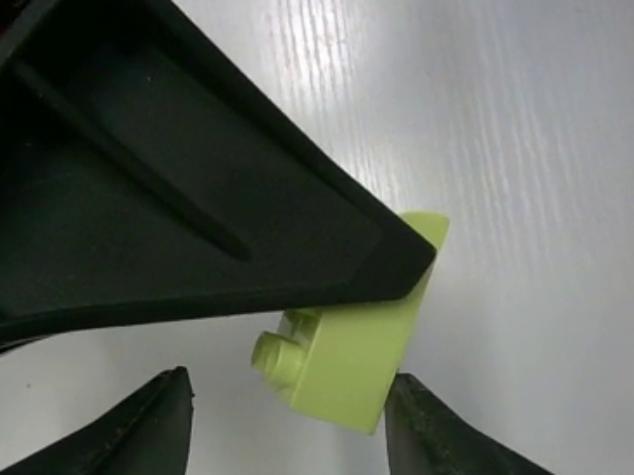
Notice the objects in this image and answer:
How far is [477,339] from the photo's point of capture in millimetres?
279

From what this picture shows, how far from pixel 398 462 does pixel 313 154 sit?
6.0 cm

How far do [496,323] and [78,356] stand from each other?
18.9cm

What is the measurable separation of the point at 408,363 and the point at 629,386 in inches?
3.50

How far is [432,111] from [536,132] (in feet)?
0.143

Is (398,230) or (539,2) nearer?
(398,230)

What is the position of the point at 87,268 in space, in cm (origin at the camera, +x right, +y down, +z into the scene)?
(-3.9, 0.5, 11.6)

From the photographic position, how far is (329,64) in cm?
30.3

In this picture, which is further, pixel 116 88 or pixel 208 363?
pixel 208 363

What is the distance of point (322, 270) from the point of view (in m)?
0.126

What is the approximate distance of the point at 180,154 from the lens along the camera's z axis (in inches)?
4.78

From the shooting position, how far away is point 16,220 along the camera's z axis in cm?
11.4

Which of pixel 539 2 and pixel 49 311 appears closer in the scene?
pixel 49 311

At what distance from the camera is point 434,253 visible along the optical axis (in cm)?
13.2

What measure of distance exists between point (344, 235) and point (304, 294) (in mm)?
13

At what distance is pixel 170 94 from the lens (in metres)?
0.122

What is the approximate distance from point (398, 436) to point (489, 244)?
172 millimetres

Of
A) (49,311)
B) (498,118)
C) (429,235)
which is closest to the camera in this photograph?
(49,311)

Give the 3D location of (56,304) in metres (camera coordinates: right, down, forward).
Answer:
(-0.044, 0.011, 0.114)

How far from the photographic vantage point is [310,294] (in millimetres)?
126

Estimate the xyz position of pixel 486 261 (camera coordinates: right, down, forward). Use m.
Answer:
(0.070, 0.010, 0.282)

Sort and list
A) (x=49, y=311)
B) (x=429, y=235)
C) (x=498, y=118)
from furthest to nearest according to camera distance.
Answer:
(x=498, y=118), (x=429, y=235), (x=49, y=311)

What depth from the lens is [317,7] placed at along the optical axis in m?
0.307
